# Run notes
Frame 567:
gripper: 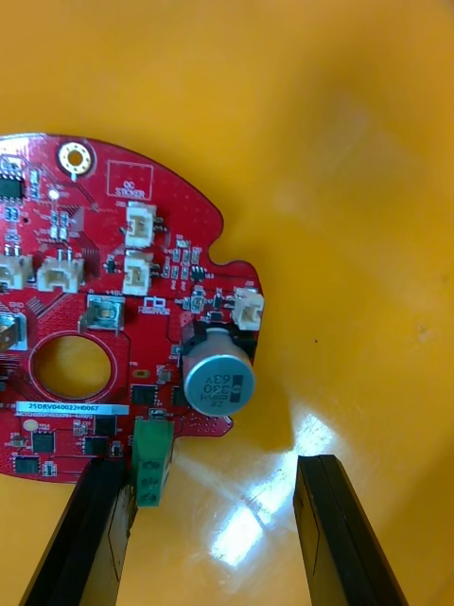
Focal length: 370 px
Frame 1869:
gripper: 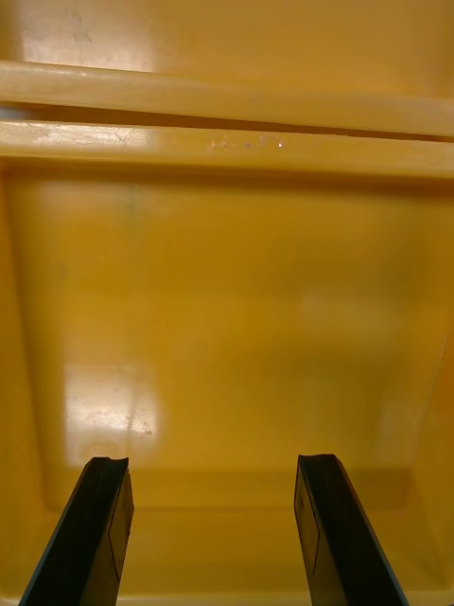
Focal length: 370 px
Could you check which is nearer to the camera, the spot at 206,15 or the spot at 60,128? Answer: the spot at 60,128
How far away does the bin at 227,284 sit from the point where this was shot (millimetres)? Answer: about 248 millimetres
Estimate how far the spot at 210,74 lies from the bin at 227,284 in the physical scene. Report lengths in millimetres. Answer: about 125 millimetres
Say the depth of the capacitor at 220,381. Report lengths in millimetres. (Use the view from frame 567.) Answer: about 80 millimetres
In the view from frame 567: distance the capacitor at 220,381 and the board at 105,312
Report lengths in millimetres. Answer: about 32 millimetres
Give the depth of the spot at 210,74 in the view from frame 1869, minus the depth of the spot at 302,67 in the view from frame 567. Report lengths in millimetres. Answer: 113 millimetres
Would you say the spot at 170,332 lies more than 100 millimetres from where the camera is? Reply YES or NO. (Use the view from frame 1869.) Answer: YES
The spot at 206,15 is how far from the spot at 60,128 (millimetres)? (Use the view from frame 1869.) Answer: about 109 millimetres
